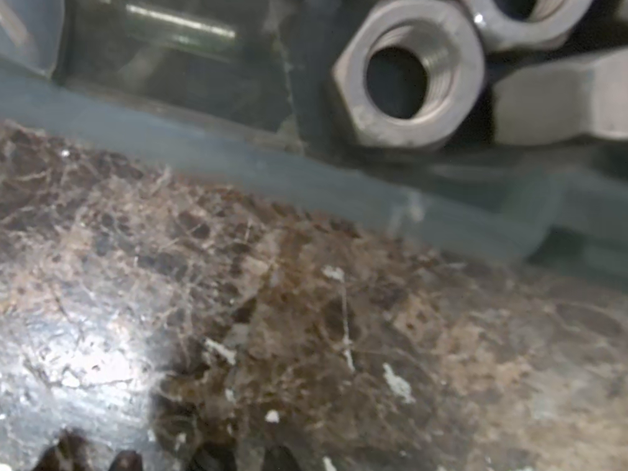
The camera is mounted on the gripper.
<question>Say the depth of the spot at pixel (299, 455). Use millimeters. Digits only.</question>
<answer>107</answer>
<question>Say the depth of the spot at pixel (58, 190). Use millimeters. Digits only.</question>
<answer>88</answer>
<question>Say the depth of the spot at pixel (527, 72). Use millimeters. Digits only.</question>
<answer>79</answer>
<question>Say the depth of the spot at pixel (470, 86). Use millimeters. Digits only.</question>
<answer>82</answer>
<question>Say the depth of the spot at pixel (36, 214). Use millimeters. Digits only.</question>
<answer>88</answer>
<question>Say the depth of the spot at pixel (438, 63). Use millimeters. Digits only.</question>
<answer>85</answer>
